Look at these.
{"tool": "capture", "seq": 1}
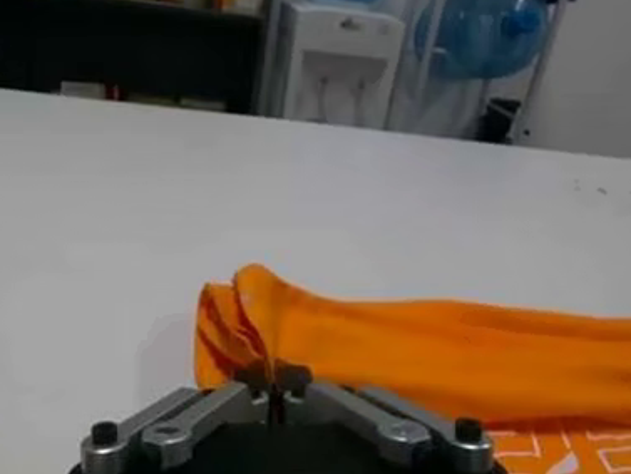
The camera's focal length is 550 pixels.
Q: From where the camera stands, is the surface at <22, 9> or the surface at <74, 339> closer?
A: surface at <74, 339>
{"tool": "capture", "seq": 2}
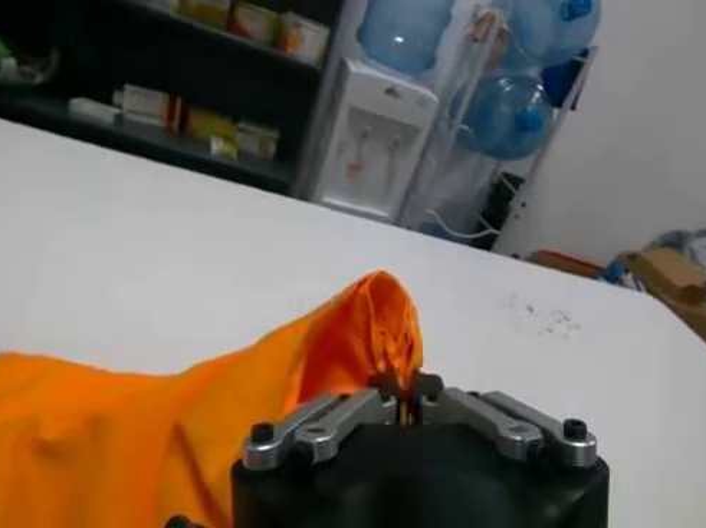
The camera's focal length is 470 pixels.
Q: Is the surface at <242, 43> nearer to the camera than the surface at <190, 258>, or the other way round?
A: surface at <190, 258>
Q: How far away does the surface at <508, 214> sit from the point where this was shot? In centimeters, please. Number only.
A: 181.8
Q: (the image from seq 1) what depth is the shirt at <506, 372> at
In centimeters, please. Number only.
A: 27.7
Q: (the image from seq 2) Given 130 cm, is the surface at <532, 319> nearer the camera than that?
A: Yep
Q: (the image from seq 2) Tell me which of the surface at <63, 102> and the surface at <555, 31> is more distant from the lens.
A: surface at <63, 102>
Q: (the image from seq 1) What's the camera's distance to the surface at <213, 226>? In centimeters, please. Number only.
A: 38.6
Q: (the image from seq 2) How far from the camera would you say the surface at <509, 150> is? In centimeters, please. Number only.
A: 150.9
